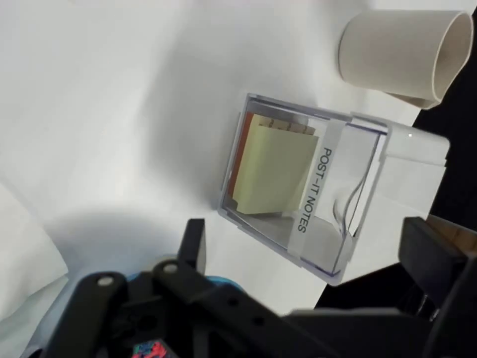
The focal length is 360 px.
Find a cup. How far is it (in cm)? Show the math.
Pixel: (405, 46)
Edge pixels: (338, 56), (466, 60)
Size in pixels = sqrt((466 - 338)^2 + (60 - 56)^2) = 128 px
Physical size: about 12.5 cm
Depth = focal length * physical size / size in pixels = 360 * 12.5 / 128 = 35.2 cm
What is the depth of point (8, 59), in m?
0.20
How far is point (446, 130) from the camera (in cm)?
266.9
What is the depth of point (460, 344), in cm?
7.5
